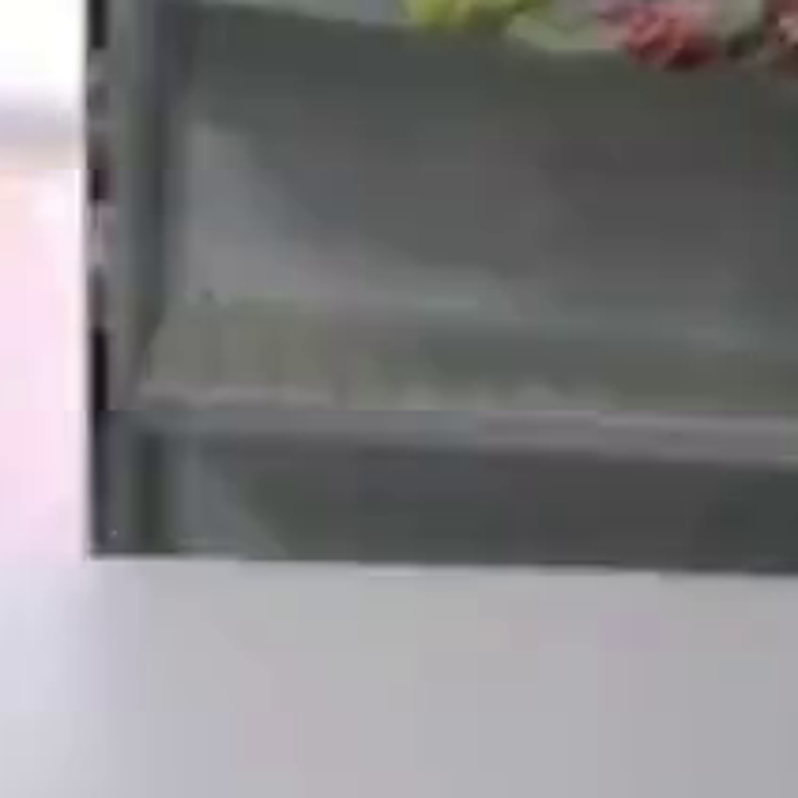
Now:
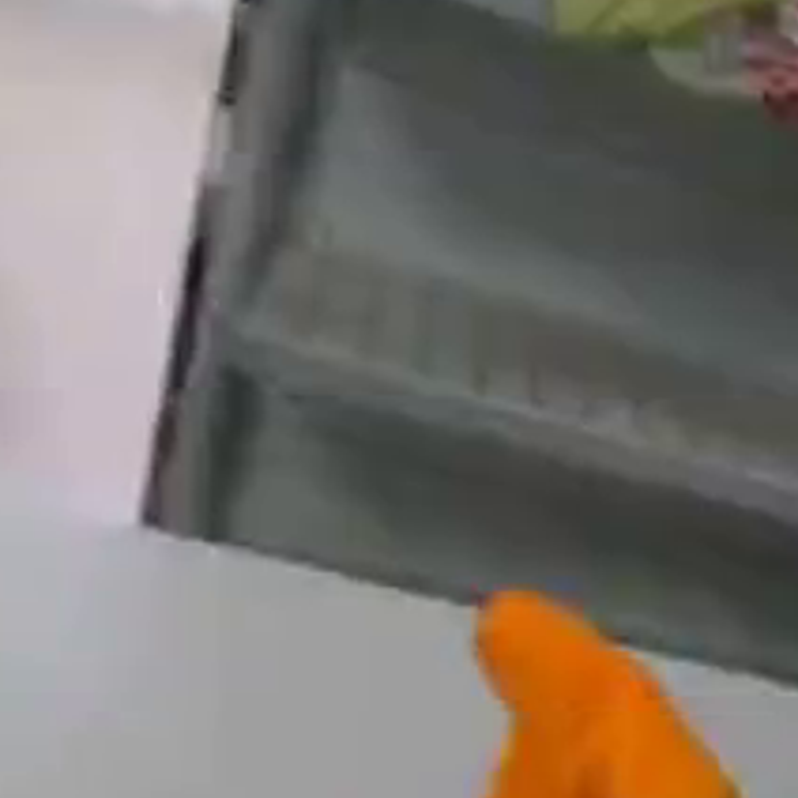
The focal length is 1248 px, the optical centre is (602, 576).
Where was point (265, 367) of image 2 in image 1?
[177, 421]
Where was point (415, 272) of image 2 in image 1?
[304, 308]
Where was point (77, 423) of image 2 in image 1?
out of view
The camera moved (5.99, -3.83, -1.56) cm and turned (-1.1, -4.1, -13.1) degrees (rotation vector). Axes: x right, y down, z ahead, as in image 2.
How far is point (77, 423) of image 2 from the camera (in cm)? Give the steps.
In image 1: out of view, so can't triangulate
Depth by eye ≈ 177.1 cm
